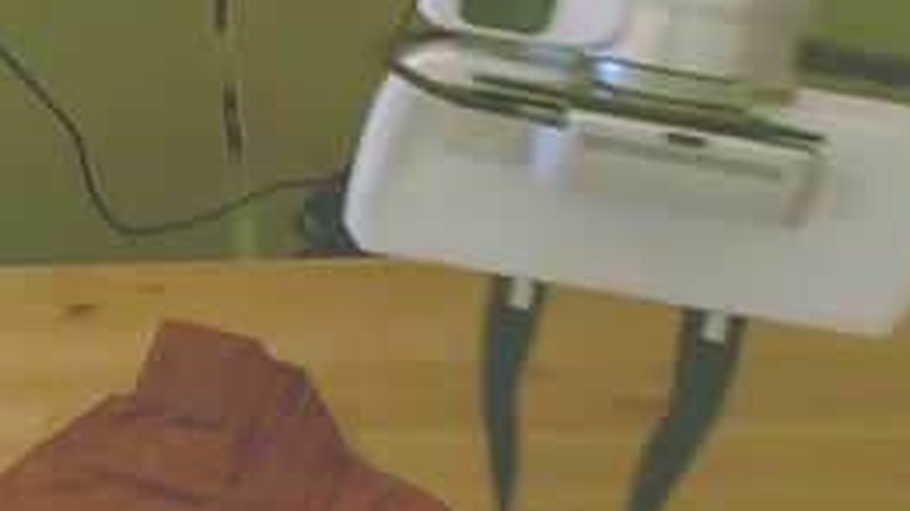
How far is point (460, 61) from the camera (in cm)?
44.5
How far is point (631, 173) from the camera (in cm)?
46.3
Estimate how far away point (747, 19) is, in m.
0.423
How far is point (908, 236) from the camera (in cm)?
46.1
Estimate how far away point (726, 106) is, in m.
0.448
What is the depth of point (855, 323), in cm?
47.2
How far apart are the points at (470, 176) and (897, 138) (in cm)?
14.2
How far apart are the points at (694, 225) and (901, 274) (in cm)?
7.3
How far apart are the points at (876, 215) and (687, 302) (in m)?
0.069
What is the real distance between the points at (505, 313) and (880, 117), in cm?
14.1
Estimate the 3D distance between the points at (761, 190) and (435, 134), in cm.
11.2
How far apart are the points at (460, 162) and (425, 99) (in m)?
0.025
